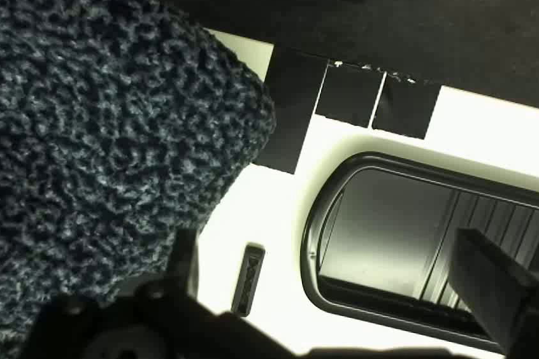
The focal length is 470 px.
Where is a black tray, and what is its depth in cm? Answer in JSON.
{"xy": [392, 207], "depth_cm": 40.8}
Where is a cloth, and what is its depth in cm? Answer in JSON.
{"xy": [47, 119], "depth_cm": 29.5}
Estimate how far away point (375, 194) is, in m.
0.405
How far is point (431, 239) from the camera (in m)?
0.413
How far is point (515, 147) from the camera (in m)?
0.408
